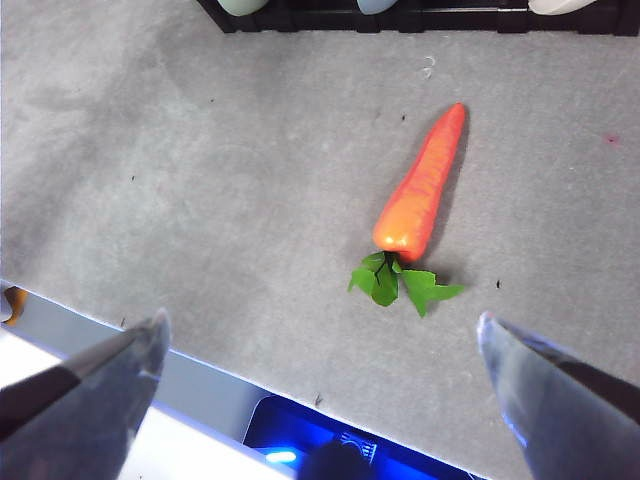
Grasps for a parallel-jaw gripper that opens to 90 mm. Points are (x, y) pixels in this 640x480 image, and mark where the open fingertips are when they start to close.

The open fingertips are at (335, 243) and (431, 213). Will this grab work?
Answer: No

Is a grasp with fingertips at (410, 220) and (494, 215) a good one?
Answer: No

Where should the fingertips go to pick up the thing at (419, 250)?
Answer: [[379, 207], [458, 203]]

